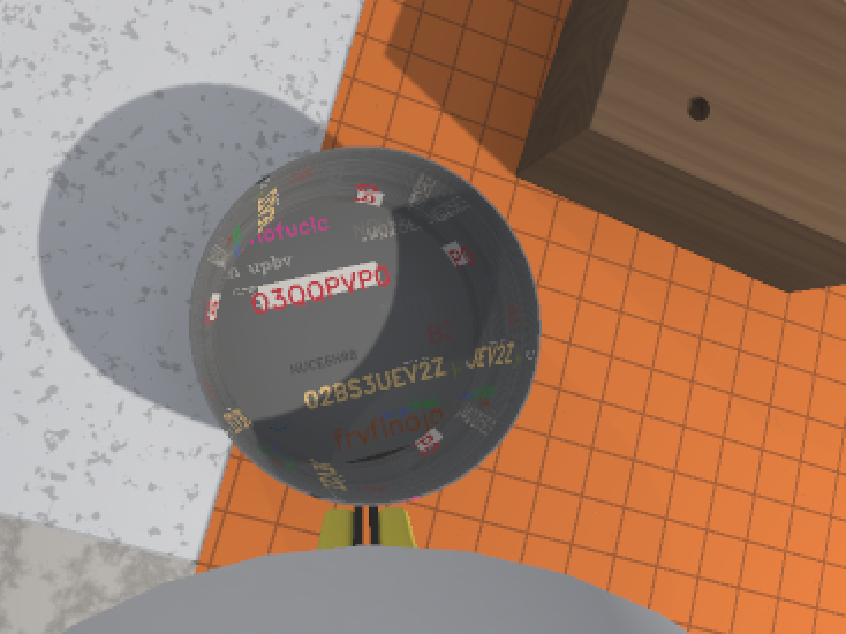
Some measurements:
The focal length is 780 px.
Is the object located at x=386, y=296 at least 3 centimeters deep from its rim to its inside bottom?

yep

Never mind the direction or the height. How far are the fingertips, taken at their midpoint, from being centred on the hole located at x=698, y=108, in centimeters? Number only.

23

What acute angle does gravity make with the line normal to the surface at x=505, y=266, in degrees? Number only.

82

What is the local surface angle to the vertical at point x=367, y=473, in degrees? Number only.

15

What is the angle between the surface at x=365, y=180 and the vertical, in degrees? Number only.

13

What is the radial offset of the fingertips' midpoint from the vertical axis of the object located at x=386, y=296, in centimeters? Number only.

6

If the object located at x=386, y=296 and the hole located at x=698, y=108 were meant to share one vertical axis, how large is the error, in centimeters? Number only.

17

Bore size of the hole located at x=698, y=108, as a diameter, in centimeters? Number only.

1

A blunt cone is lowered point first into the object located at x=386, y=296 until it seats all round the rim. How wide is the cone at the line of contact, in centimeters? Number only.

14

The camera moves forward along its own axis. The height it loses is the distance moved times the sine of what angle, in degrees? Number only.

73

